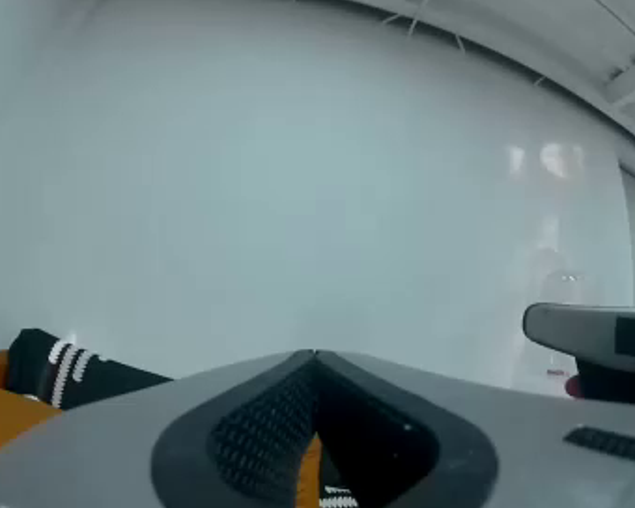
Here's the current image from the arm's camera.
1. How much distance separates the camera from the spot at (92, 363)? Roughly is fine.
0.91 metres
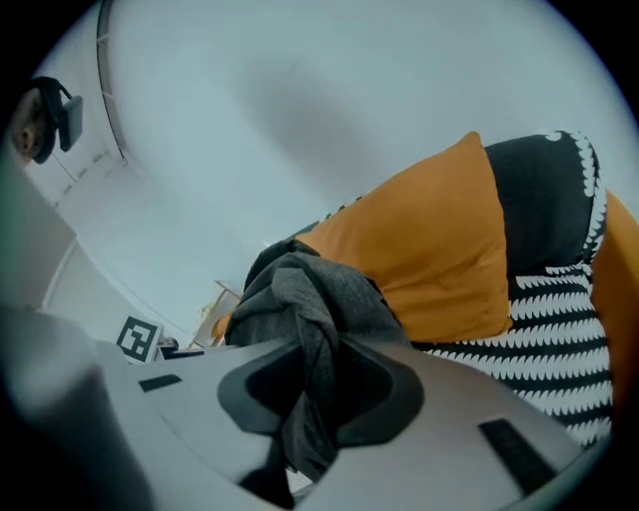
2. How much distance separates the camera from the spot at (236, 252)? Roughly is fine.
1.32 metres
